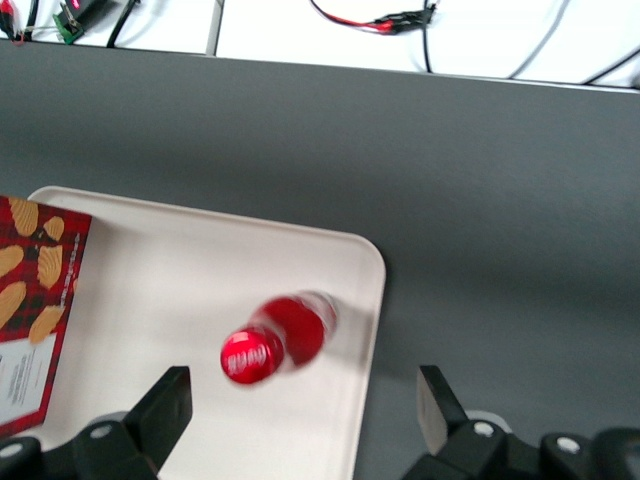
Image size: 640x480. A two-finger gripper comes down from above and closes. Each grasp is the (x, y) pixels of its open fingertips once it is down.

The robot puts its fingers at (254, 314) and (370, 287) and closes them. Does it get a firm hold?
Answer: No

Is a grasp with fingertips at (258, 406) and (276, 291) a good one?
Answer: Yes

